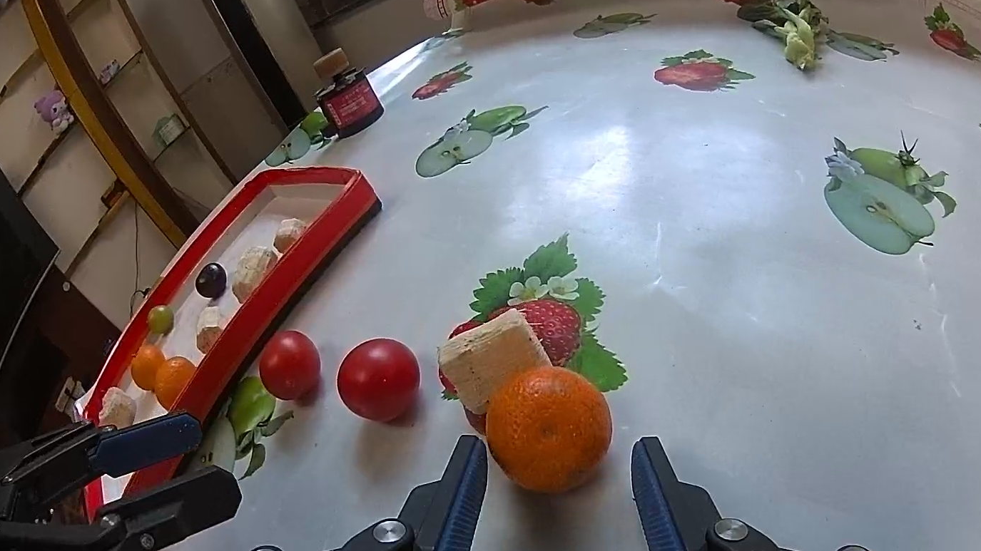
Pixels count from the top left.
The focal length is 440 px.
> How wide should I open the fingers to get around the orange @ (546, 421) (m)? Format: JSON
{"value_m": 0.034}
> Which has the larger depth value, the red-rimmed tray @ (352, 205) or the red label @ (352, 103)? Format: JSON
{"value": "red label"}
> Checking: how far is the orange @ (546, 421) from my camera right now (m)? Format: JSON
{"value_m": 0.115}
